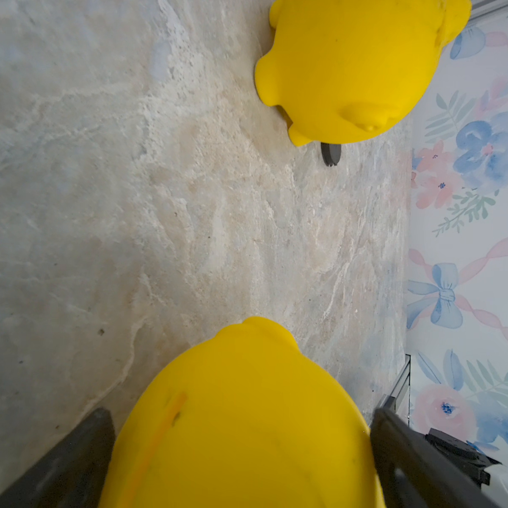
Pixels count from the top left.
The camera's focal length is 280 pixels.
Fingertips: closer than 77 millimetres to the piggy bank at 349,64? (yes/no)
No.

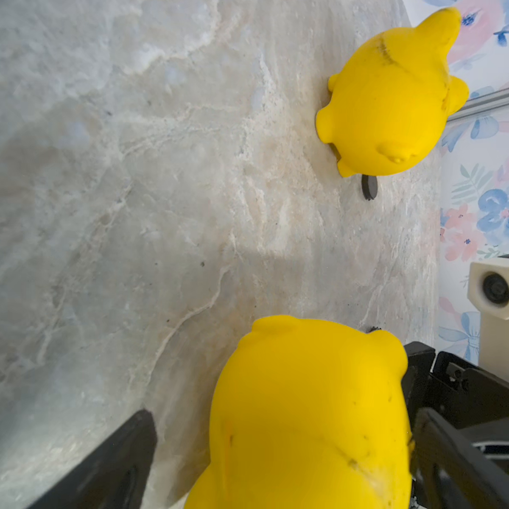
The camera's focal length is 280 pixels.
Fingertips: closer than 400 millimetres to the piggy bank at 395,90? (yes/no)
Yes.

